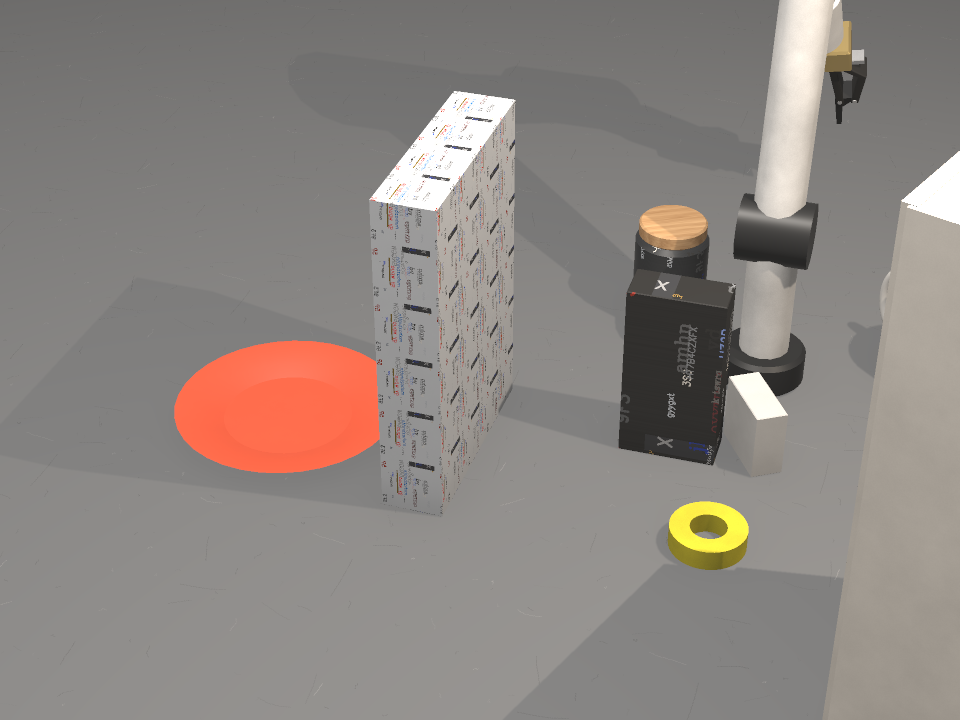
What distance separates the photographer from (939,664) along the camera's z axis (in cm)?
115.7

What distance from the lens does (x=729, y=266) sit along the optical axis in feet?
6.129

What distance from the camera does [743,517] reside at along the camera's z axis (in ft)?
4.920

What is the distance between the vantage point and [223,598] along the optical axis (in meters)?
1.446

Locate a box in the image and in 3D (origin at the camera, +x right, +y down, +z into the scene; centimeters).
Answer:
(755, 424), at (24.0, 5.6, 154.4)

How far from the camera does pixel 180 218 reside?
1954 millimetres

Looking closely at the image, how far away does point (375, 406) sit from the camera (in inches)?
64.74

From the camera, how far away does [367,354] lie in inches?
68.31

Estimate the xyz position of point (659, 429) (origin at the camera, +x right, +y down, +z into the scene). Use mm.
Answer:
(161, 62, 1584)

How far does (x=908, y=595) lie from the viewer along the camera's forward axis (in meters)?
1.146

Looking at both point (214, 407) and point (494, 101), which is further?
point (214, 407)

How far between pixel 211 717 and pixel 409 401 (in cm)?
30.7

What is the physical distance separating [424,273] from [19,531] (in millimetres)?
429

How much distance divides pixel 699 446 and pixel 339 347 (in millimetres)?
370

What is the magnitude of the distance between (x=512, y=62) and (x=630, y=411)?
82.4 centimetres

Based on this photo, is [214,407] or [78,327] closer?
[214,407]

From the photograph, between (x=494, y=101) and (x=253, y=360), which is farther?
(x=253, y=360)

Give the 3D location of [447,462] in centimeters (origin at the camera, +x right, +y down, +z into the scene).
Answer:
(-2.8, 8.8, 151.5)
